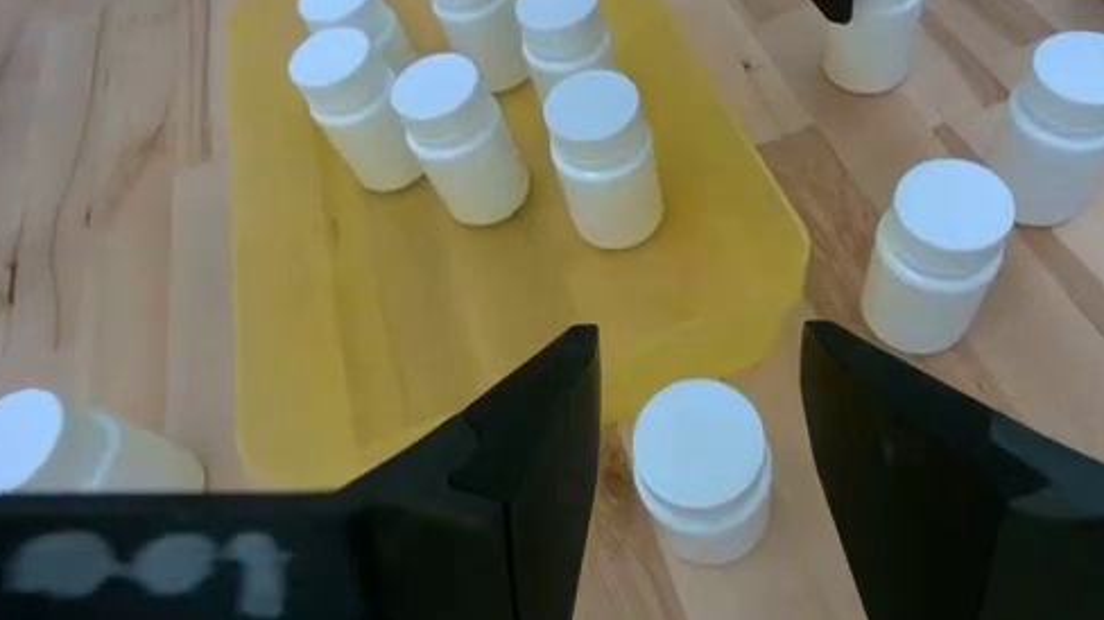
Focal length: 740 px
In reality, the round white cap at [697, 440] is three centimetres wide.
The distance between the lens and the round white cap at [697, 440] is nineteen centimetres.
